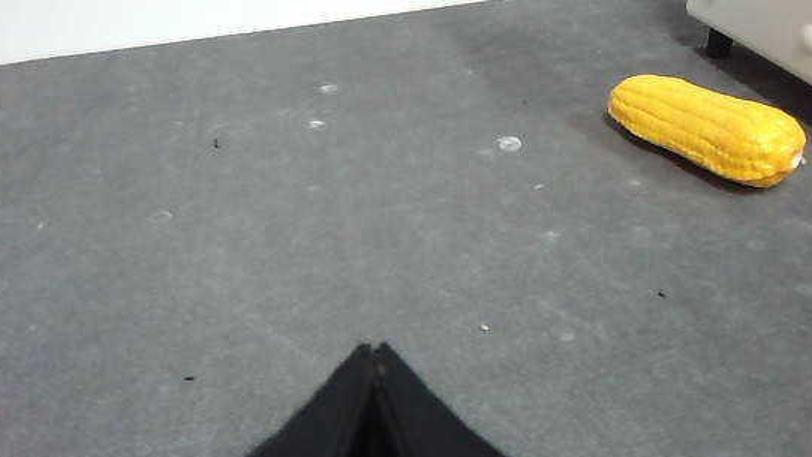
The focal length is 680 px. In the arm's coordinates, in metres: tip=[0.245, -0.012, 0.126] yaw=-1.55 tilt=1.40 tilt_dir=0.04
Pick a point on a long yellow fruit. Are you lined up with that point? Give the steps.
Long yellow fruit: pixel (745, 141)
Going straight down, the gripper lands: below the picture
Offset right in the picture ≈ 0.193 m
Offset up in the picture ≈ 0.248 m
Picture right, in the arm's axes = (cos(yaw), sin(yaw)) = (cos(-1.55), sin(-1.55)) = (0.021, -1.000)
Picture up, in the arm's axes = (-sin(yaw), cos(yaw)) = (1.000, 0.021)
Move = offset right × picture right + offset up × picture up = 0.193 × (0.021, -1.000) + 0.248 × (1.000, 0.021) = (0.252, -0.188) m
New position = tip + move = (0.245, -0.012) + (0.252, -0.188) = (0.497, -0.200) m
Length of the move = √(0.252² + (-0.188)²) = 0.314 m
Lined up (within 0.02 m)? 0.314 ≥ 0.02, so no
